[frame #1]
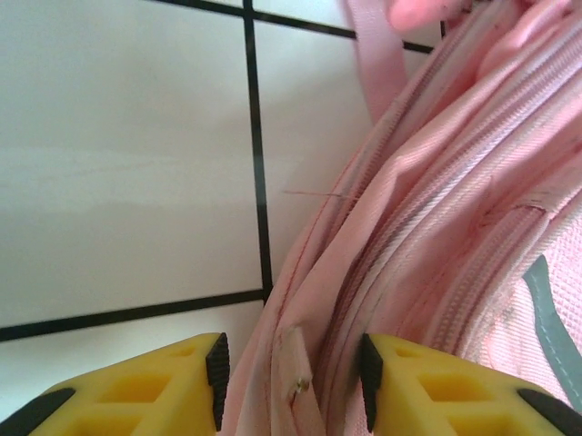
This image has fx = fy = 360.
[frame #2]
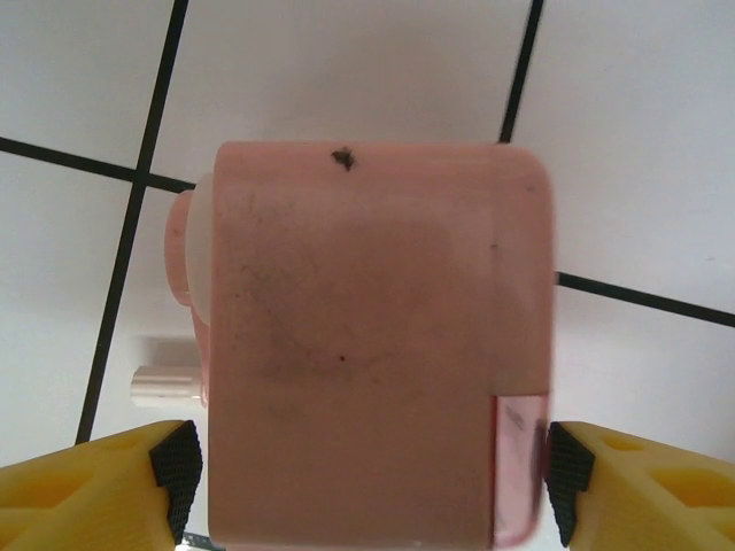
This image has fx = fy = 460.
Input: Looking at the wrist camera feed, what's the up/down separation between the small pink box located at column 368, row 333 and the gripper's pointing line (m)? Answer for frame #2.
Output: You need 0.029 m up.
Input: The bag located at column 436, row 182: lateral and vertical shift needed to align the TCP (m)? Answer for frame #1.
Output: You'd go 0.038 m to the right and 0.038 m up.
